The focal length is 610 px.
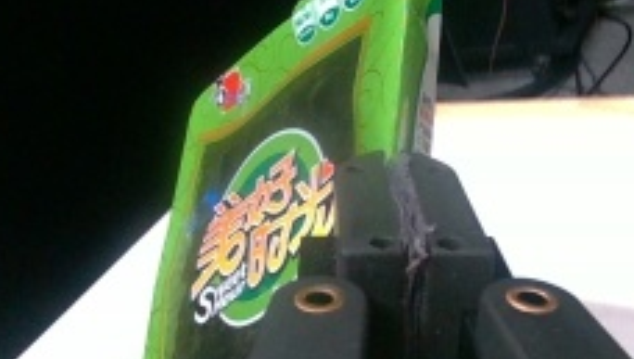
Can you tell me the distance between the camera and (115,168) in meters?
1.196

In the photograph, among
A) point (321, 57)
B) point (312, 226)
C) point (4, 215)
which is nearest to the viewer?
point (312, 226)

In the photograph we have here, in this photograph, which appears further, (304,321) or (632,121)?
(632,121)

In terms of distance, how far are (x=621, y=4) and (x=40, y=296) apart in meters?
1.722

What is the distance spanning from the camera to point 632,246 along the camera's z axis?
309 mm

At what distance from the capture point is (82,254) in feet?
3.795

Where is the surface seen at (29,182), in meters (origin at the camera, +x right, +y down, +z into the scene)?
(-0.512, 0.005, 1.085)

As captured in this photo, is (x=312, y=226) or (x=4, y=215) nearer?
(x=312, y=226)

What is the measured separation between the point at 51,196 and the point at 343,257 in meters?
1.142

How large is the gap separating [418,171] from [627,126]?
340 mm

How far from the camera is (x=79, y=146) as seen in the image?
114.4 cm

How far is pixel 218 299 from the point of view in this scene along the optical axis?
158 mm

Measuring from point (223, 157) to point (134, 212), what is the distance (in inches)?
43.62

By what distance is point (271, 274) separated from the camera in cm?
13.9

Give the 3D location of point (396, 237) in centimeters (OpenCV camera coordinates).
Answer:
(1.1, 0.8, 8.2)

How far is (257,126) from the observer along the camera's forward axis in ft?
0.557

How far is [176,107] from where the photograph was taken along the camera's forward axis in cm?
128.2

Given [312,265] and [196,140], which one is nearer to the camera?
[312,265]

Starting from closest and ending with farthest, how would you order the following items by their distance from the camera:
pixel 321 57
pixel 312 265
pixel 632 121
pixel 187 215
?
1. pixel 312 265
2. pixel 321 57
3. pixel 187 215
4. pixel 632 121

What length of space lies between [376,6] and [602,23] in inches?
72.65

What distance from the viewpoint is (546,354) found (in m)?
0.061

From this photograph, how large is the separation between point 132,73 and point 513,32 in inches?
37.03

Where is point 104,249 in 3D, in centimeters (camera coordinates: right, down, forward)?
(-41.4, 13.6, 118.8)
